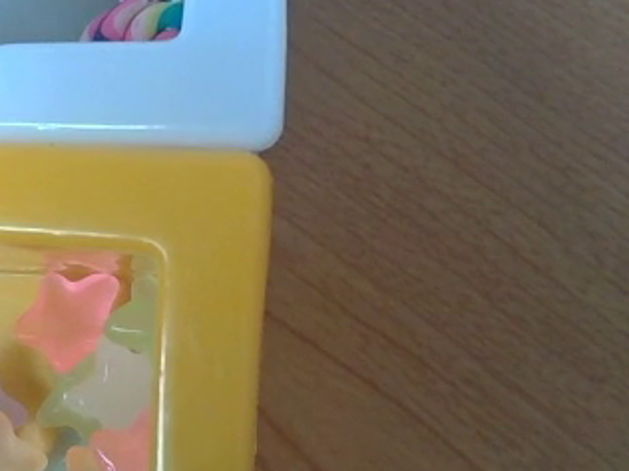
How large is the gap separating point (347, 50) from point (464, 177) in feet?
0.110

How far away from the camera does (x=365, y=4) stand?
0.158 meters

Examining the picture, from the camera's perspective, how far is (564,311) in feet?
0.494

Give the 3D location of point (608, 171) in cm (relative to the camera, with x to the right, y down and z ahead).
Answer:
(5.3, -1.1, 15.3)

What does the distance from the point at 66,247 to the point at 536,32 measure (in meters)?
0.110

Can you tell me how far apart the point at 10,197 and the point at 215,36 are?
0.026m

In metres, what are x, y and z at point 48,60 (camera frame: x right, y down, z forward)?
(-0.027, -0.018, 0.078)

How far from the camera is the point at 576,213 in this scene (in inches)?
6.01

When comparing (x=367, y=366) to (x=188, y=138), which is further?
(x=367, y=366)

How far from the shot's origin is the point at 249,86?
7.8cm

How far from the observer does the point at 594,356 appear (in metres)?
0.150

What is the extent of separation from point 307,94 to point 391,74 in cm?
1.6

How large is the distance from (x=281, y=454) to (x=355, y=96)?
0.071 m

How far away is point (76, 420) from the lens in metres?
0.140

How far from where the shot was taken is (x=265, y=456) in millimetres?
148

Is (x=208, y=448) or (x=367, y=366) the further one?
(x=367, y=366)

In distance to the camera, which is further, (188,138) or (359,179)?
(359,179)

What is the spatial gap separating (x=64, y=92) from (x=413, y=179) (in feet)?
0.289

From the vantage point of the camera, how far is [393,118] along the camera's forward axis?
6.11 inches

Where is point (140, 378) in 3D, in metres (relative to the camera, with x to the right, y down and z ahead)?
(-0.032, 0.026, 0.138)

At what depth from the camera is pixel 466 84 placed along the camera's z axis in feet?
0.510
